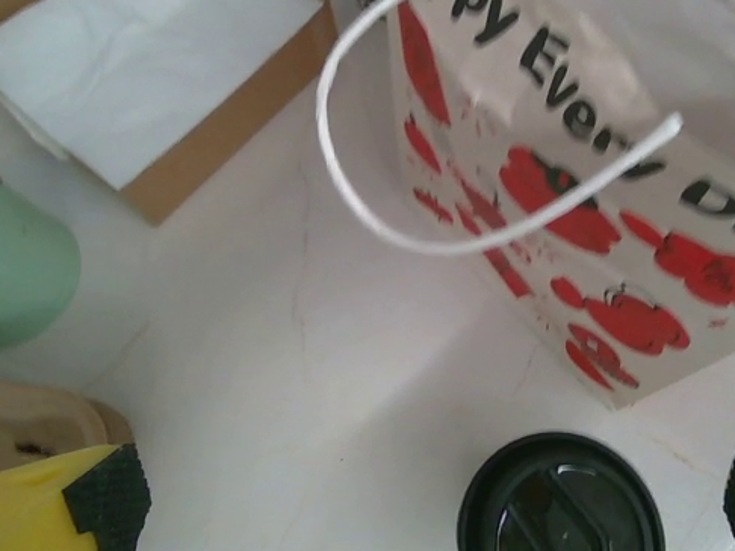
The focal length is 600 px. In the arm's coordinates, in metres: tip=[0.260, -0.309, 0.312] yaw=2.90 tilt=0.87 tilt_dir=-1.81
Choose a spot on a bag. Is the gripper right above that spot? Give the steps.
Bag: pixel (658, 259)
Going straight down, the gripper lands at: (436, 505)
Error right in the image ≈ 0.080 m
Error up in the image ≈ 0.076 m
Image right, in the arm's axes = (cos(yaw), sin(yaw)) = (cos(2.90), sin(2.90)) = (-0.971, 0.239)
Image up, in the arm's axes = (-sin(yaw), cos(yaw)) = (-0.239, -0.971)
Move = error right × image right + error up × image up = 0.080 × (-0.971, 0.239) + 0.076 × (-0.239, -0.971) = (-0.096, -0.055) m
Target = tip + move = (0.260, -0.309) + (-0.096, -0.055) = (0.164, -0.364) m
Distance to move = √((-0.096)² + (-0.055)²) = 0.111 m
Lined up (within 0.02 m)? 0.111 ≥ 0.02, so no
